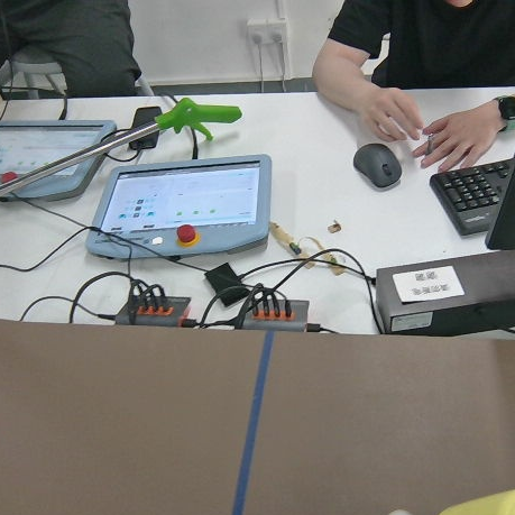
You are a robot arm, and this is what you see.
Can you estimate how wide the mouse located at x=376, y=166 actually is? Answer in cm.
6.4 cm
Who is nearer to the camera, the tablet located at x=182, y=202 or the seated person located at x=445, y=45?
the tablet
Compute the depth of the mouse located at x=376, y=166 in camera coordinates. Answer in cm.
89.3 cm
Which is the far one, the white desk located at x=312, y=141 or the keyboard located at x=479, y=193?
the white desk
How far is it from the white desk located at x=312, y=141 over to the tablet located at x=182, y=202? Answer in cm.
28.8 cm
